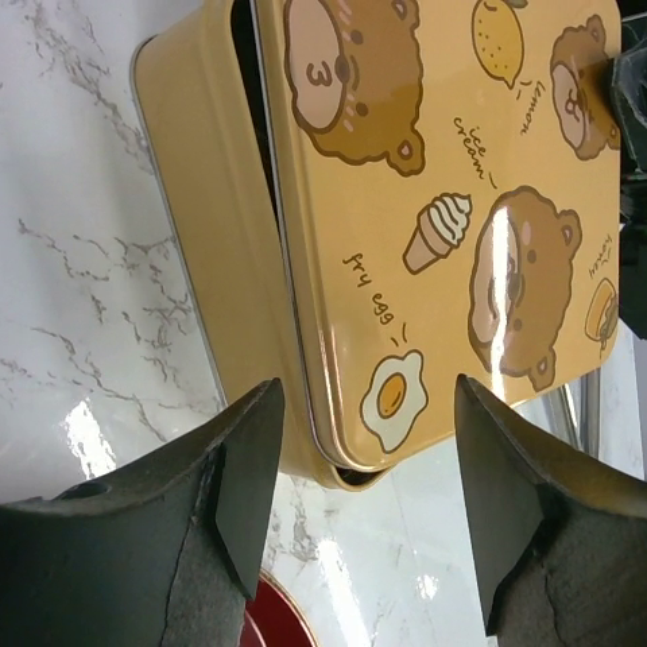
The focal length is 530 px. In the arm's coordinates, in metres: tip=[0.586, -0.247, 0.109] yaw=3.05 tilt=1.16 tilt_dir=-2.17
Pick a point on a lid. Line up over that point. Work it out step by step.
Lid: pixel (446, 134)
Going straight down, the gripper lands at: (194, 380)
Gap right in the picture ≈ 0.045 m
Gap up in the picture ≈ 0.088 m
Picture right, in the arm's axes = (cos(yaw), sin(yaw)) = (cos(3.05), sin(3.05)) = (-0.996, 0.091)
Picture up, in the arm's axes = (-sin(yaw), cos(yaw)) = (-0.091, -0.996)
Move = gap right × picture right + gap up × picture up = 0.045 × (-0.996, 0.091) + 0.088 × (-0.091, -0.996) = (-0.053, -0.084) m
Goal = tip + move = (0.586, -0.247) + (-0.053, -0.084) = (0.533, -0.331) m
Length of the move = √((-0.053)² + (-0.084)²) = 0.099 m
Lined up already (within 0.02 m)? 0.099 ≥ 0.02, so no
